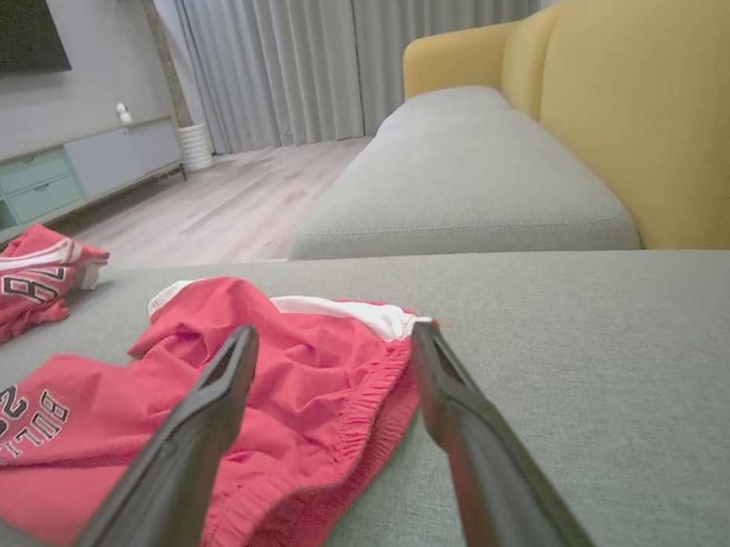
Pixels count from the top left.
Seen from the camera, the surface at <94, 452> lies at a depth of 8.0 inches.
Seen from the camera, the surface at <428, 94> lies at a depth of 98.0 inches.
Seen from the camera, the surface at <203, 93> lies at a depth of 151.3 inches.
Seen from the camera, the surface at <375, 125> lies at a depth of 147.8 inches.
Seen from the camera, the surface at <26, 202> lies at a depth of 72.2 inches.
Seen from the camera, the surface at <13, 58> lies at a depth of 79.3 inches.
